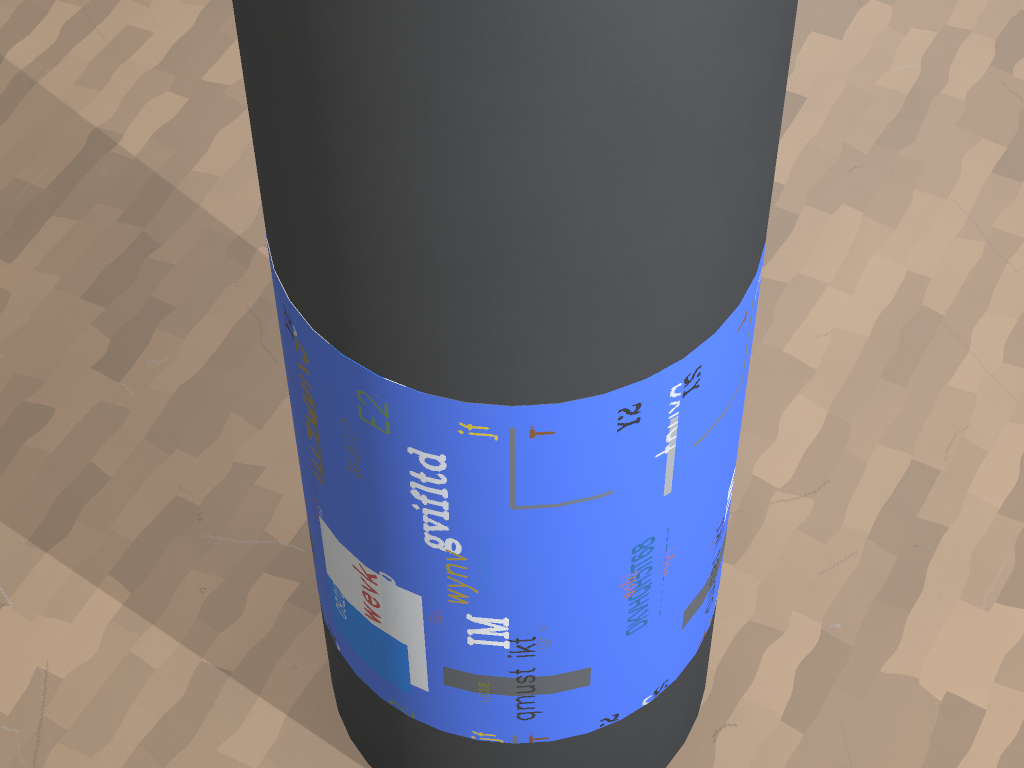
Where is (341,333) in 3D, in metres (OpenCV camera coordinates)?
(-0.028, -0.008, 0.344)

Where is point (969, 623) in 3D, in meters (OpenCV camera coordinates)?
(0.108, 0.057, 0.496)

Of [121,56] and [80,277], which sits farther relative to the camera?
[121,56]

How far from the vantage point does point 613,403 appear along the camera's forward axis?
34.6cm

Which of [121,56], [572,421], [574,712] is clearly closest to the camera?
[572,421]

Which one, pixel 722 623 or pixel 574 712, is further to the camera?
pixel 722 623

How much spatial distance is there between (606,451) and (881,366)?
0.671ft

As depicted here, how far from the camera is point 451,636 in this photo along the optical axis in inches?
15.85

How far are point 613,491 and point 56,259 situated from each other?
251mm

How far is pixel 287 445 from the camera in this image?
1.735 ft

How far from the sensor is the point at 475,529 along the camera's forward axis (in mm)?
371

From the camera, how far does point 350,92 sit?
295mm

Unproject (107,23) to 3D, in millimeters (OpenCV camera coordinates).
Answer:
(-121, -108, 625)

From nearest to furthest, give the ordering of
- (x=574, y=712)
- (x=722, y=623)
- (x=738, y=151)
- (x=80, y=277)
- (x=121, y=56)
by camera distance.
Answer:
1. (x=738, y=151)
2. (x=574, y=712)
3. (x=722, y=623)
4. (x=80, y=277)
5. (x=121, y=56)

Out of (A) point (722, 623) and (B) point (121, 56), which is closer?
(A) point (722, 623)

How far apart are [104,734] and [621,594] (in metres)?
0.147

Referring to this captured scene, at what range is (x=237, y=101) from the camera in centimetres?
60.4

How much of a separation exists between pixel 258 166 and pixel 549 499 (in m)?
0.076

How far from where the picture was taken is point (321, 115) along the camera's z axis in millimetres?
303

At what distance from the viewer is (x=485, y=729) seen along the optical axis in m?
0.429

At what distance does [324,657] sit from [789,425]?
0.436ft

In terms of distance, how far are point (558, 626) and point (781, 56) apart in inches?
5.08

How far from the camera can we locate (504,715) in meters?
0.423
